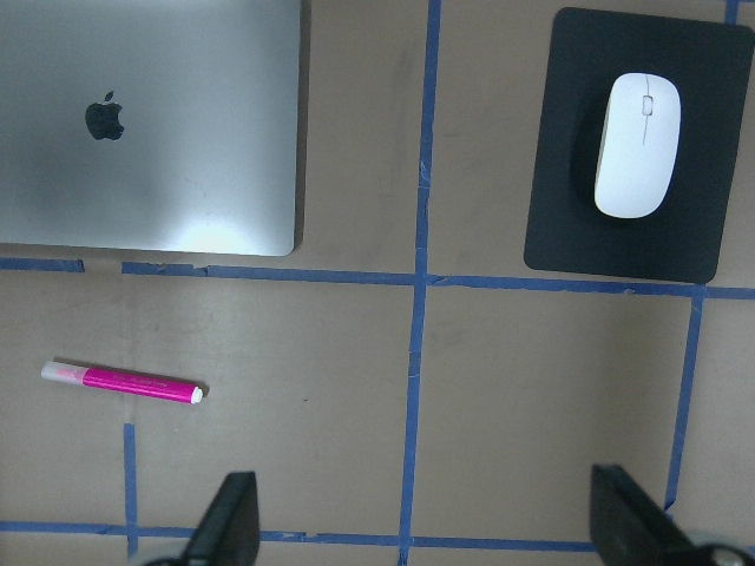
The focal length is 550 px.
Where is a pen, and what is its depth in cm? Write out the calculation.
Location: (122, 381)
Endpoints: (43, 368), (202, 395)
Size in pixels = √((202 - 43)² + (395 - 368)²) = 161 px
Physical size ≈ 13.9 cm
Distance = focal length × physical size / size in pixels = 550 × 13.9 / 161 = 47.5 cm
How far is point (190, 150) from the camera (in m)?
0.436
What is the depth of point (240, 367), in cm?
47.3
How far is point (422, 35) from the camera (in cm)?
43.1
